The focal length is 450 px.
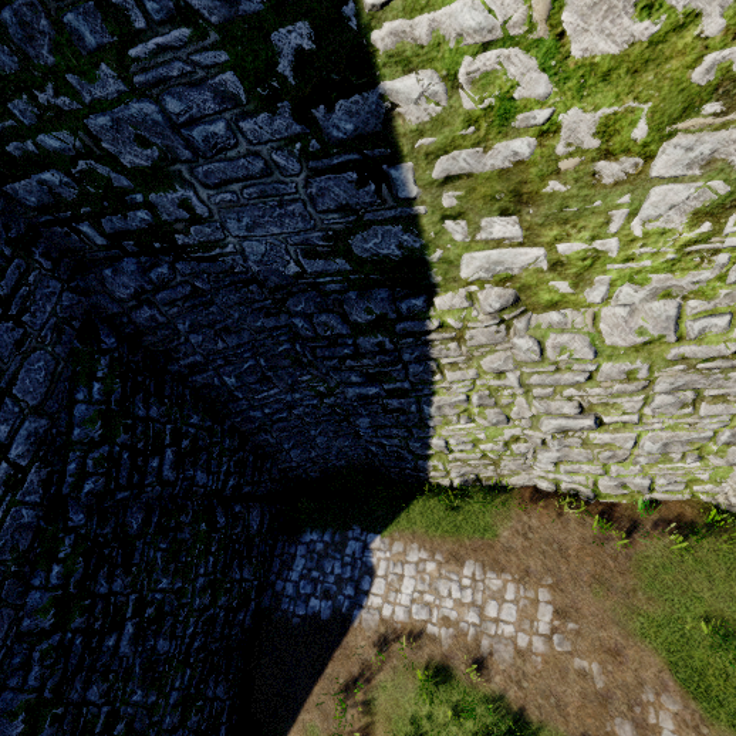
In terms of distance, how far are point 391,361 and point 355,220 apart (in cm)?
274

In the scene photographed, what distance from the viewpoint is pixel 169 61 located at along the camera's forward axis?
455 centimetres

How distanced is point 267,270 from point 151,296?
7.43ft

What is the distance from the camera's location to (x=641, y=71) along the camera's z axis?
4.02m

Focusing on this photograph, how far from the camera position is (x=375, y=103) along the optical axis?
180 inches

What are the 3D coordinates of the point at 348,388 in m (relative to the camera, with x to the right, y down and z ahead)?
(-0.40, 0.43, 8.79)

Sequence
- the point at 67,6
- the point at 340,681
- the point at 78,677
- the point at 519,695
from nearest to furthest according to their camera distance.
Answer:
the point at 67,6 → the point at 78,677 → the point at 519,695 → the point at 340,681

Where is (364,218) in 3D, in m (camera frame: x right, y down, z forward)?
(-0.06, -1.85, 5.83)

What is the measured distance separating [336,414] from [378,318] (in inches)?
127

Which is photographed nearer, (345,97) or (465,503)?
(345,97)

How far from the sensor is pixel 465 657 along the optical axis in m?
8.79

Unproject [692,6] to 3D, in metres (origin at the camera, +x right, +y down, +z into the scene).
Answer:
(2.32, -2.59, 3.62)

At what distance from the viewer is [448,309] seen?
6.84 metres

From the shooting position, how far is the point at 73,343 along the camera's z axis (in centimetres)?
763

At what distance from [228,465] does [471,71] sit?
8.37m

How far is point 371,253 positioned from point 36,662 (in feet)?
26.7

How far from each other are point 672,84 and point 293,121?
133 inches

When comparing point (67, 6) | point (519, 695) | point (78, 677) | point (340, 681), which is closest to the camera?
point (67, 6)

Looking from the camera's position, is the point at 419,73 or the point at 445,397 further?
the point at 445,397

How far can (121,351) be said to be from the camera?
8.04m

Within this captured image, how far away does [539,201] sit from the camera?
17.1 ft

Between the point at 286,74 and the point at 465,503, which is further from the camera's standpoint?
the point at 465,503

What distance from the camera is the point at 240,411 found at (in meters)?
9.84
